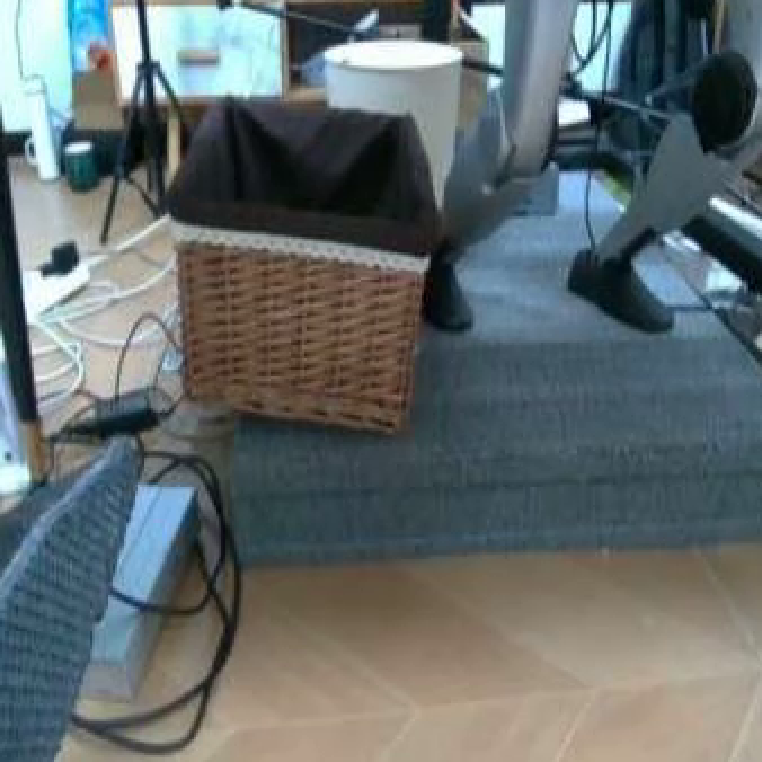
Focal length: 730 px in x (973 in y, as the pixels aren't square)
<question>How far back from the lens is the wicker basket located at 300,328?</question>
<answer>about 88.9 centimetres</answer>
